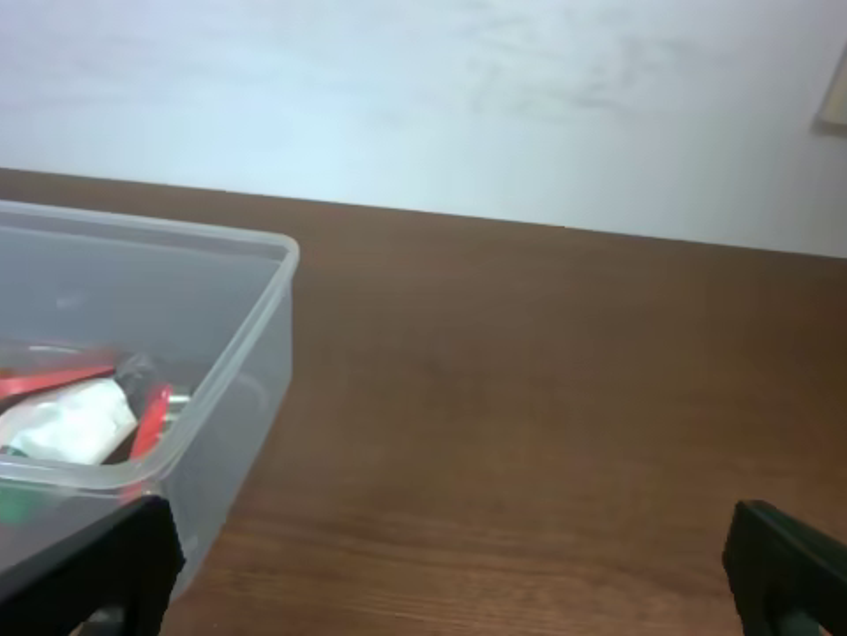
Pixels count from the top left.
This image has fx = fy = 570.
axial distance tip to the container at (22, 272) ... 26.4 centimetres.
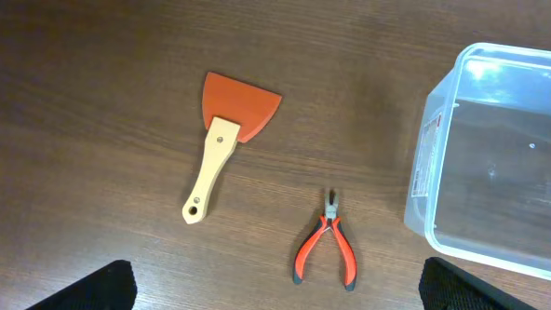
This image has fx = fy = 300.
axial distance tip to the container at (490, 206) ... 21.6 centimetres.
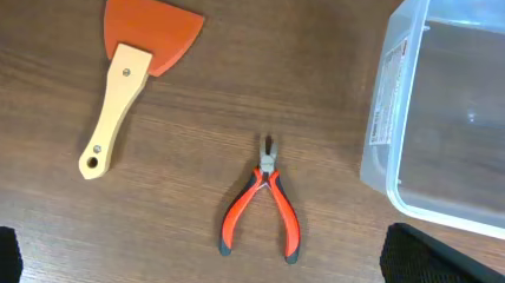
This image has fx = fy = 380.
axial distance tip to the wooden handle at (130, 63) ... 27.0 centimetres.
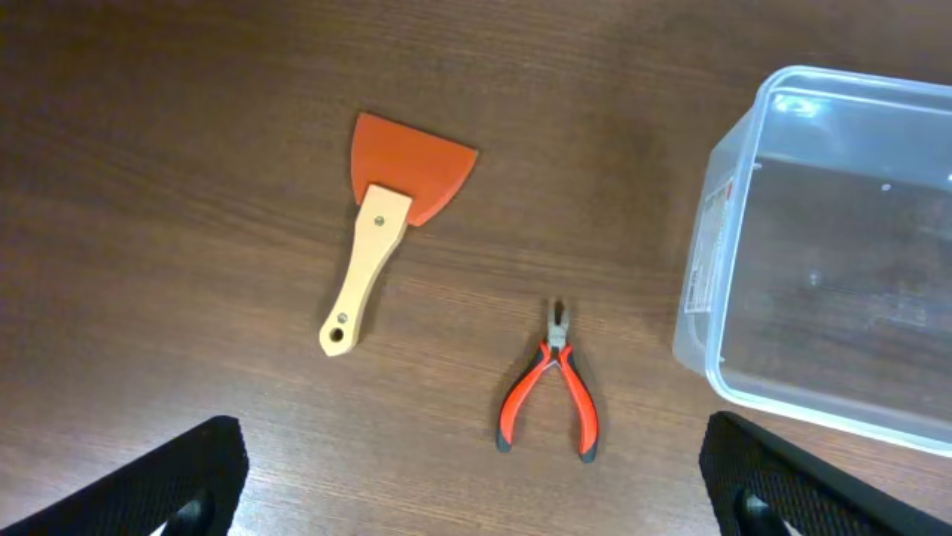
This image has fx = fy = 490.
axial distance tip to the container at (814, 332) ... 21.5 centimetres.
